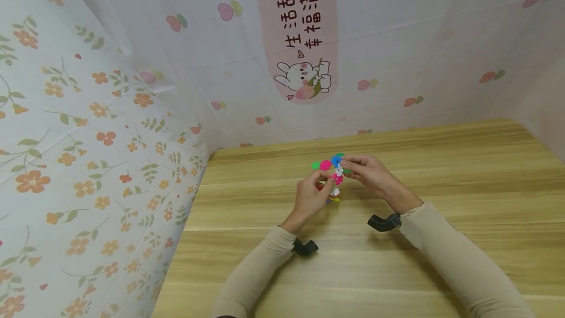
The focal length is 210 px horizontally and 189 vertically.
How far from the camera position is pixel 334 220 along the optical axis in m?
0.53

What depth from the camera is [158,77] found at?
0.50 m

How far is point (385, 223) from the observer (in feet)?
1.33

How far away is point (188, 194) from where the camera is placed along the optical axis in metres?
0.67

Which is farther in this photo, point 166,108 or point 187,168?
point 187,168

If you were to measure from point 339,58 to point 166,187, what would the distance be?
592 mm

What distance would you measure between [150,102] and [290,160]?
1.453 feet

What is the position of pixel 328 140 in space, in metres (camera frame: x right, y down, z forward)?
(0.174, -0.077, 0.735)

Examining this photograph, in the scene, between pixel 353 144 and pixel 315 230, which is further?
pixel 353 144

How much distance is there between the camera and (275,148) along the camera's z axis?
76.8 centimetres

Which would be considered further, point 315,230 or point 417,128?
point 417,128

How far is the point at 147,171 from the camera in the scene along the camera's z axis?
0.53 m

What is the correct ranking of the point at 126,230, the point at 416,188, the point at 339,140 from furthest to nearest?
the point at 339,140, the point at 416,188, the point at 126,230

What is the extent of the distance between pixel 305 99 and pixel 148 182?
1.628 ft

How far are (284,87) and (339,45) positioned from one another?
0.573 ft

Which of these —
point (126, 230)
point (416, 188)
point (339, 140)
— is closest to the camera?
point (126, 230)

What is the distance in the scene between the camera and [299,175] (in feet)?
2.23

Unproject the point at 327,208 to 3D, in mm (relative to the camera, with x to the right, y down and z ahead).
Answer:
(130, 148, 562)

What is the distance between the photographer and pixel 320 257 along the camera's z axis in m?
0.48

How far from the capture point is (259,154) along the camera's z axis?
76.5cm

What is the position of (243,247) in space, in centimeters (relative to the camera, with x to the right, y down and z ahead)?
(-9.7, 26.0, 55.2)

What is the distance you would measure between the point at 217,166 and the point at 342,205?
0.46 metres

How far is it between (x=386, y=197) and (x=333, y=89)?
0.34 m
